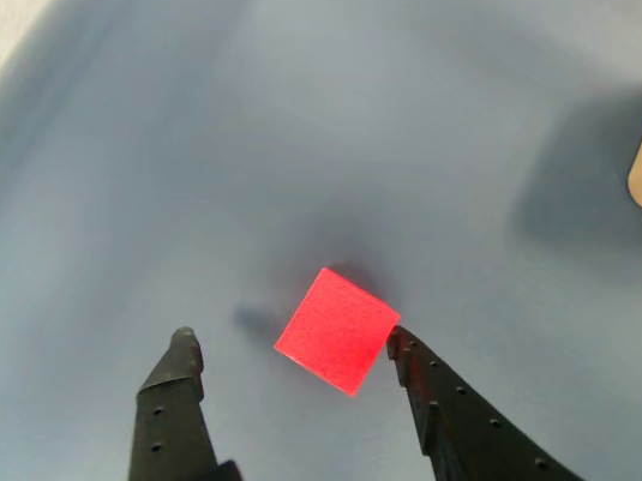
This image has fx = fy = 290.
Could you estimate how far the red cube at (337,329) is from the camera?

11.6 cm

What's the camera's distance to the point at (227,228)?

14.0 cm

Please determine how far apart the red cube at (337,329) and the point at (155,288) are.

8.6 cm

